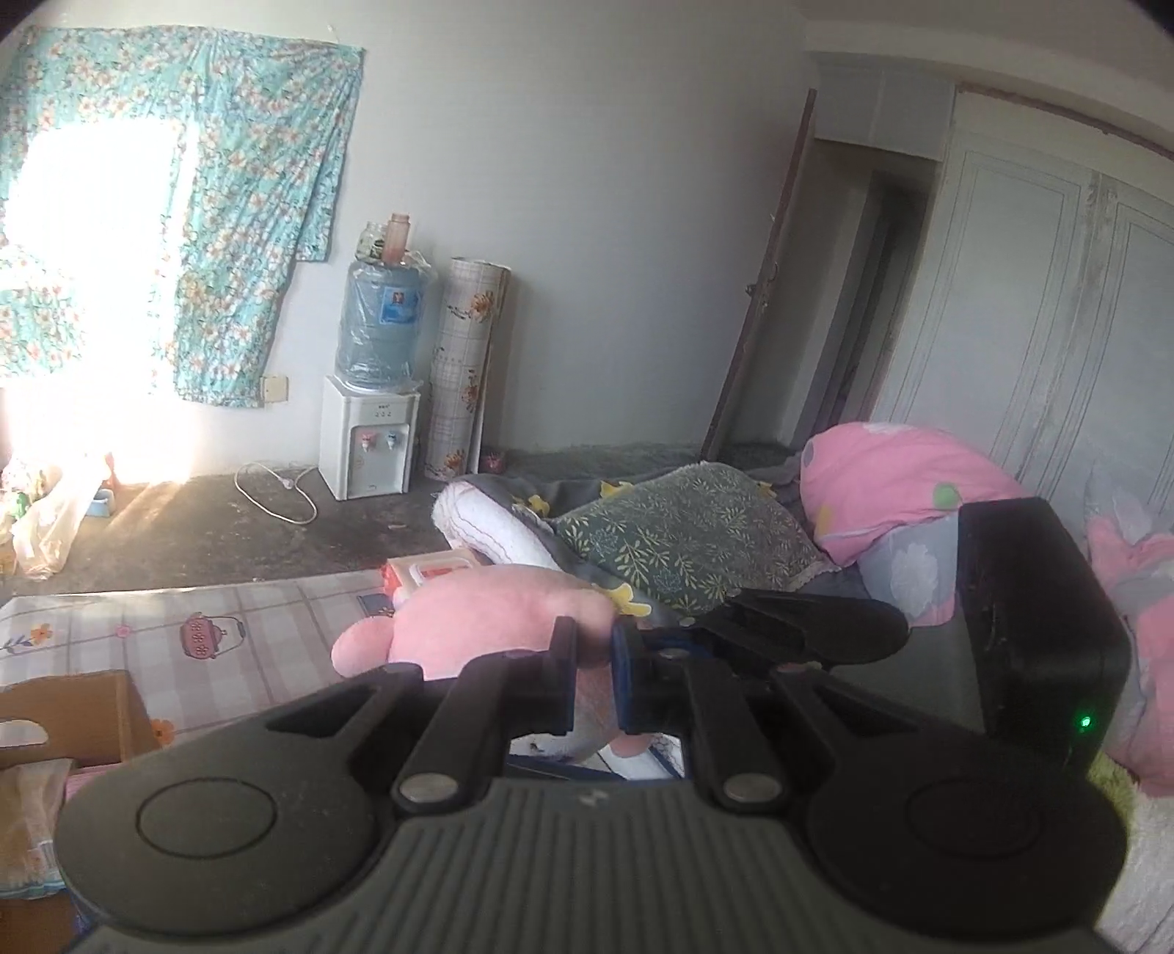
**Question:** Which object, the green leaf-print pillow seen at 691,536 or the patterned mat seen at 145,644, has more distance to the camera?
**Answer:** The green leaf-print pillow, I'd say.

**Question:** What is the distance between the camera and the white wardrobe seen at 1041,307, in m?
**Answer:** It's 1.626 m away.

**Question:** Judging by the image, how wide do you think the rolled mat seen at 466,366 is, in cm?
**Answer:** Around 19.2 cm across.

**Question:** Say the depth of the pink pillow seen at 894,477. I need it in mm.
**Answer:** Its depth is about 791 mm.

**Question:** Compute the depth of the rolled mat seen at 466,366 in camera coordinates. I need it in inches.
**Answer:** Approximately 70.5 in.

